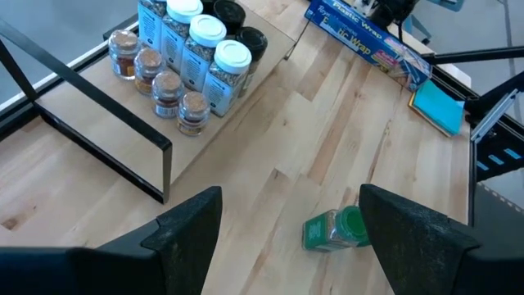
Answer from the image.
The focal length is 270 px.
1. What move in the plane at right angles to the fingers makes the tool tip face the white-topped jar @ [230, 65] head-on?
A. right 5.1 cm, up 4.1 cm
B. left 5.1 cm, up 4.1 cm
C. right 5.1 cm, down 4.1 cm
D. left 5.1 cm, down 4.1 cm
B.
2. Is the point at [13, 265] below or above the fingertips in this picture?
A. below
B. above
A.
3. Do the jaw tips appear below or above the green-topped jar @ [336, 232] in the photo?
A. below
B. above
B.
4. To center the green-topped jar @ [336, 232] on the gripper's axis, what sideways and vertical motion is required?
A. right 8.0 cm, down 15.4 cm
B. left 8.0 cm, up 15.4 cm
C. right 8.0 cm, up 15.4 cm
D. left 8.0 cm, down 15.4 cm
A.
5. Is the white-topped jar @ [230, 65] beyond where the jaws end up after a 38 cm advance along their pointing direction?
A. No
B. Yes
A.
